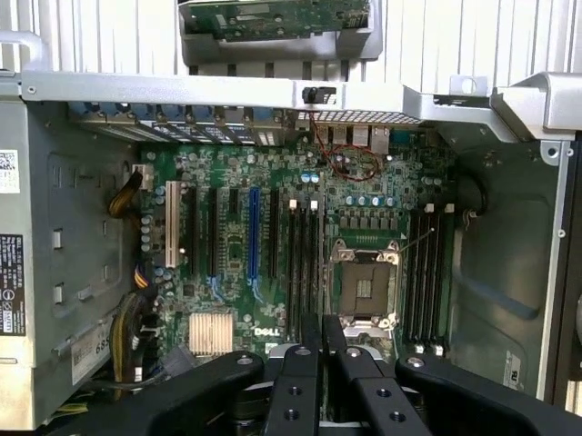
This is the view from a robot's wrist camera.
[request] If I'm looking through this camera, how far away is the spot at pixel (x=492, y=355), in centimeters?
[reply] The depth is 30.0 cm.
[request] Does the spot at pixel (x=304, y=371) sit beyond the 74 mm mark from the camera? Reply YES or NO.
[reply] YES
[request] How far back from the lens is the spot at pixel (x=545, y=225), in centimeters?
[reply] Its depth is about 23.7 cm.
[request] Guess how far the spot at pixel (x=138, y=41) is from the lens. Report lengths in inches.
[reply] Depth: 14.4 in.
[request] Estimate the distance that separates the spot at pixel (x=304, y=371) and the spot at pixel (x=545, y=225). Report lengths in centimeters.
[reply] That's roughly 22.2 cm.
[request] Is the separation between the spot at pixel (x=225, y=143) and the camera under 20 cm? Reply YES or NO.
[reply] NO
